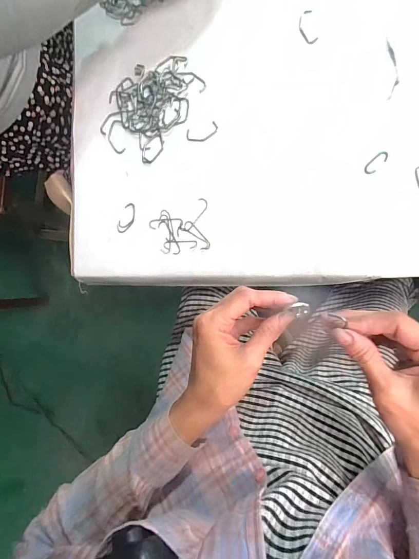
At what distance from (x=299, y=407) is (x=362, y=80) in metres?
0.381

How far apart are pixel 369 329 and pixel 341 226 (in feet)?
0.517

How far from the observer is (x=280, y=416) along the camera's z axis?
377 mm

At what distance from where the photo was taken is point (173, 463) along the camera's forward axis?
0.297m

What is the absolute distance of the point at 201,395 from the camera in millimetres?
276

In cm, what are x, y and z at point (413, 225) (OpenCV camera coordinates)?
(22.2, -5.8, 36.0)

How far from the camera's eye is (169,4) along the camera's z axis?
405 mm

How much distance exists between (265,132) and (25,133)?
0.394 metres

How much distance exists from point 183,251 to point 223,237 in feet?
0.168

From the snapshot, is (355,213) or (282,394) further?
(282,394)

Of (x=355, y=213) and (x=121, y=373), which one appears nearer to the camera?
(x=355, y=213)

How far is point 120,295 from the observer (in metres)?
1.164

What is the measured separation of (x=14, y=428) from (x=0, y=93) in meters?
1.264

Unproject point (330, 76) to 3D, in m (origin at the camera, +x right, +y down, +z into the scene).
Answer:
(0.138, -0.230, 0.375)

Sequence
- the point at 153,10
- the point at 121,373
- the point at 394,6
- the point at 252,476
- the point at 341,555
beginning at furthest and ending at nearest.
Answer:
the point at 121,373
the point at 153,10
the point at 394,6
the point at 252,476
the point at 341,555

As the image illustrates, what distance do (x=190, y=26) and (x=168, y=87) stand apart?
0.077 meters

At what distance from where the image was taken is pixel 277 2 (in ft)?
1.259

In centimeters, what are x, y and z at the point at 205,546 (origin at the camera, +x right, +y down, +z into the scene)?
(-0.3, 17.8, 22.1)

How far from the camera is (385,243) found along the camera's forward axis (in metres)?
0.366

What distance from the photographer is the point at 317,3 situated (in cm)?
37.7

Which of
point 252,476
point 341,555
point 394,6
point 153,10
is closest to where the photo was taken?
point 341,555

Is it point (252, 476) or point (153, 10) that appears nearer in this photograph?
point (252, 476)

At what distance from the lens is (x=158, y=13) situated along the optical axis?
1.331 ft
